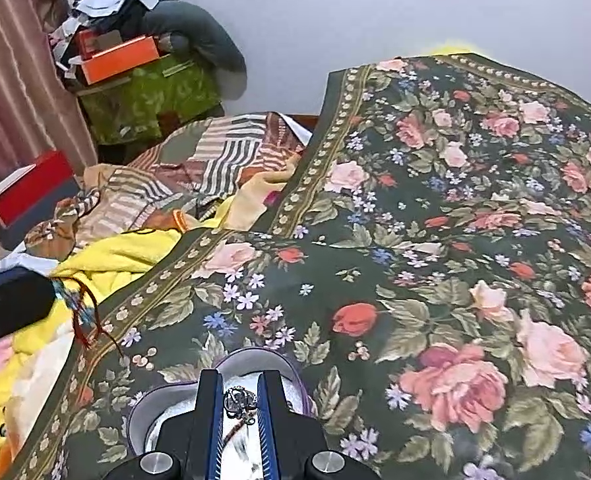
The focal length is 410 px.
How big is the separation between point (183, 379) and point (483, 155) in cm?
51.4

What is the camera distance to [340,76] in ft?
2.069

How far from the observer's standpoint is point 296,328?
270 millimetres

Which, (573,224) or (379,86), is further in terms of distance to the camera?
(379,86)

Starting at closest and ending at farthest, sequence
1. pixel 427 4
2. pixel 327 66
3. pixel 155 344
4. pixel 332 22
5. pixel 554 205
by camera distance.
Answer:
pixel 155 344
pixel 554 205
pixel 427 4
pixel 332 22
pixel 327 66

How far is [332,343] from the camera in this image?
25.1 cm

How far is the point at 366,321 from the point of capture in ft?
0.821

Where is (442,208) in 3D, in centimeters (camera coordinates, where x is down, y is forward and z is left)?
(-4.3, 49.6, -18.7)

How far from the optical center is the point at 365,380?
22.2cm

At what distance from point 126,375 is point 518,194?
1.585 feet

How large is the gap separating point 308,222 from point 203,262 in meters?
0.170

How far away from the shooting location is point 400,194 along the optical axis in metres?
0.508

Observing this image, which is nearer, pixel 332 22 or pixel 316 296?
pixel 316 296

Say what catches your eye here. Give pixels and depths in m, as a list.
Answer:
- heart-shaped jewelry tray (173,398): 0.212 m
- floral bedspread (509,256): 0.329 m

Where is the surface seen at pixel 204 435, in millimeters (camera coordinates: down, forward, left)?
(43, 81, 19)

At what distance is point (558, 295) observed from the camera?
26.6 centimetres

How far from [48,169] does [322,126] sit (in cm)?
83.2

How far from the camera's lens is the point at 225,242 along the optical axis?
0.368 metres
